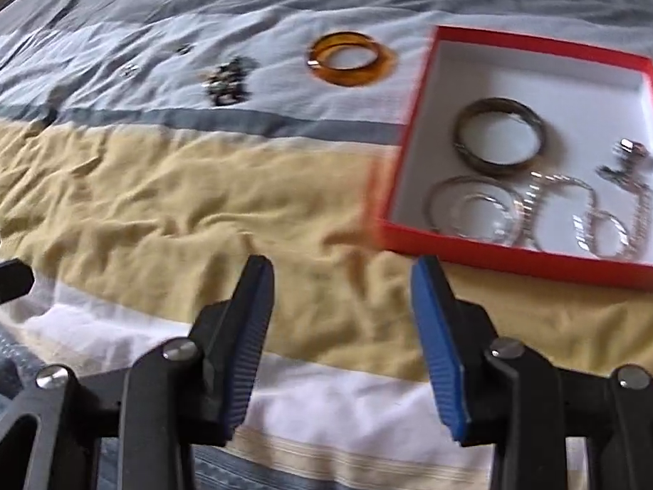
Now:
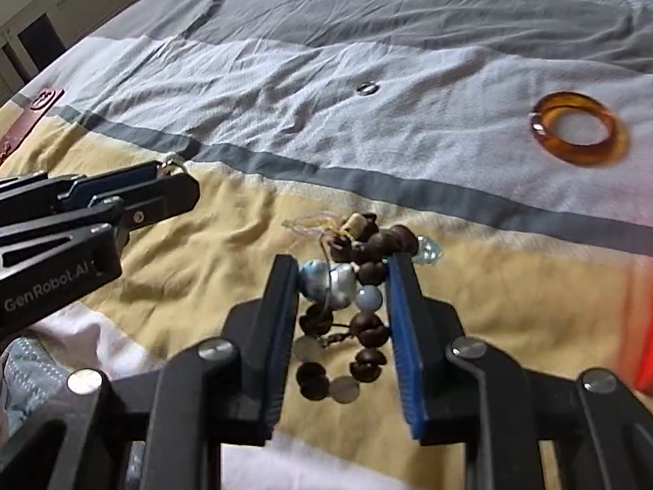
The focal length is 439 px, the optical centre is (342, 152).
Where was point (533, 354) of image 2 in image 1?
[289, 223]
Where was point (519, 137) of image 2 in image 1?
[296, 70]
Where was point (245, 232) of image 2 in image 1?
[86, 165]
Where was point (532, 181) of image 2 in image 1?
[300, 100]
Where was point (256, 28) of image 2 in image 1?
[105, 13]
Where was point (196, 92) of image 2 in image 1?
[55, 71]
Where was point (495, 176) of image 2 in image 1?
[269, 99]
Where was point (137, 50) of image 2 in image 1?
[9, 44]
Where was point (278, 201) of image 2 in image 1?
[111, 140]
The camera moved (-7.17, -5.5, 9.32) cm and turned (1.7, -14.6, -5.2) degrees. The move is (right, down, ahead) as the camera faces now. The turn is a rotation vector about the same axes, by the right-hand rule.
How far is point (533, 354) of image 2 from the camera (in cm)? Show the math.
Same point in image 1: (289, 223)
Lens distortion: too large to triangulate
Estimated depth ≈ 21.0 cm
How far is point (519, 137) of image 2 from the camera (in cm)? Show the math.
Same point in image 1: (296, 70)
Lens distortion: too large to triangulate
Estimated depth ≈ 33.2 cm
